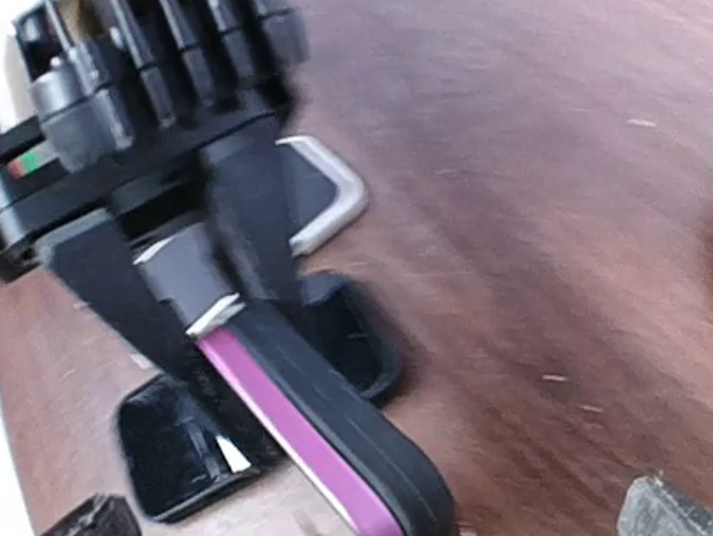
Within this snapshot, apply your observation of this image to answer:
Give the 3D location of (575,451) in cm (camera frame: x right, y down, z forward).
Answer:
(8.9, 7.7, 22.6)

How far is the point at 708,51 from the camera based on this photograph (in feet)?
0.983

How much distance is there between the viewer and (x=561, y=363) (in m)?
0.247

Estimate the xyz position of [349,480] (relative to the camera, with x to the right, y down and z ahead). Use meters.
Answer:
(-0.001, 0.039, 0.104)

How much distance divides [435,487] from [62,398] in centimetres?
29.8

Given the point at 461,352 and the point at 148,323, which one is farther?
the point at 461,352

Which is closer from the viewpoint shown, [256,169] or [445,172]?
[256,169]

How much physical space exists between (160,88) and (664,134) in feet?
0.868

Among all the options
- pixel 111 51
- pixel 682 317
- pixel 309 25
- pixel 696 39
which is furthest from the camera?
pixel 309 25

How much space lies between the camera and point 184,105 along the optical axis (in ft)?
0.434

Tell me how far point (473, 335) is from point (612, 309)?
6.4cm

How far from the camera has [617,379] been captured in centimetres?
23.4

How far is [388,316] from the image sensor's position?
28.7 centimetres

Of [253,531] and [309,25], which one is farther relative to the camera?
[309,25]

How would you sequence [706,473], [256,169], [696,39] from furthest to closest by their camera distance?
[696,39]
[706,473]
[256,169]

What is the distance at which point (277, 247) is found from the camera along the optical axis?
142 mm

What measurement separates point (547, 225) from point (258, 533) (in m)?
0.201

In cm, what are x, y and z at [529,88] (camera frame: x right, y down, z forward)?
(10.3, -10.5, 33.1)

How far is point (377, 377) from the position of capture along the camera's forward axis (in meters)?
0.258

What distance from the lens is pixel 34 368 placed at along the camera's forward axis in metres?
0.349

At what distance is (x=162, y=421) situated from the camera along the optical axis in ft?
0.934

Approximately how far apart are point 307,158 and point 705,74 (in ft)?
0.795

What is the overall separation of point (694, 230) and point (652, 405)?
3.53 inches
